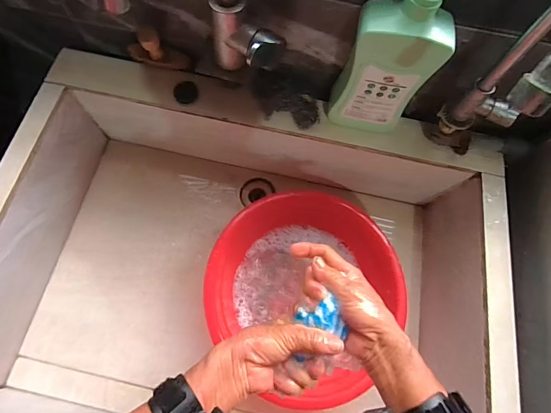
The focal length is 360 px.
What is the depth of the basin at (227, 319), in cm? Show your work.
Opposite edges: (304, 191), (304, 410)
Physical size ~ 36.2 cm
Apparent size = 410 - 191 = 219 px
Distance = focal length * physical size / apparent size = 360 * 36.2 / 219 = 59.5 cm
